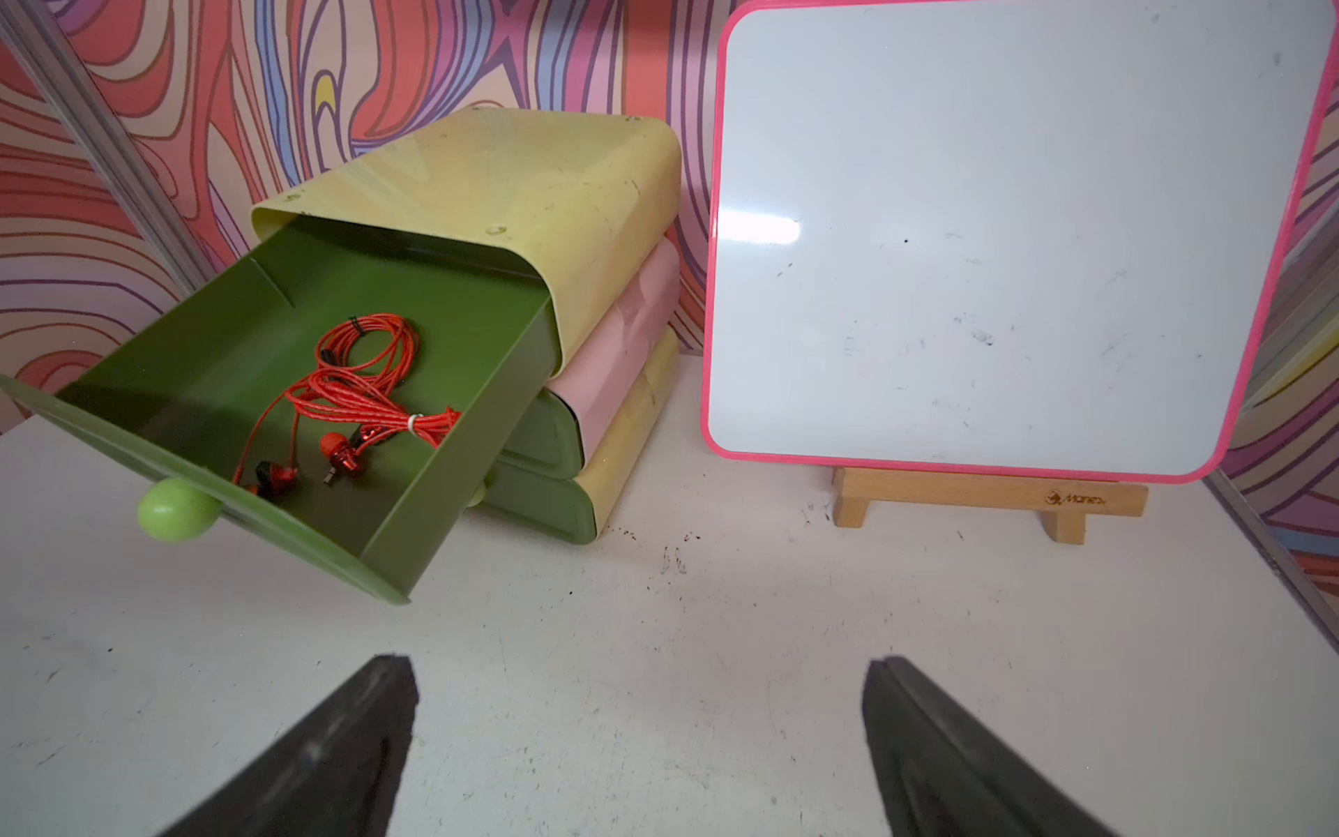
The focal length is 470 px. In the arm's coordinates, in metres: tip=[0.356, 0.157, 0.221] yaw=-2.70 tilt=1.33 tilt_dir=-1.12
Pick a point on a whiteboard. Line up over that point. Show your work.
Whiteboard: at (1006, 196)
Spot straight below the gripper: below the image
Gap right in the image ≈ 0.230 m
Gap up in the image ≈ 0.277 m
Image right, in the arm's axes = (cos(yaw), sin(yaw)) = (cos(-2.70), sin(-2.70)) = (-0.904, -0.427)
Image up, in the arm's axes = (-sin(yaw), cos(yaw)) = (0.427, -0.904)
Move = gap right · image right + gap up · image up = 0.230 · (-0.904, -0.427) + 0.277 · (0.427, -0.904) = (-0.090, -0.349) m
New position = tip + move = (0.356, 0.157) + (-0.090, -0.349) = (0.266, -0.192) m
Distance to move = √((-0.090)² + (-0.349)²) = 0.360 m
Lined up before the move (within 0.02 m)? 0.360 ≥ 0.02, so no
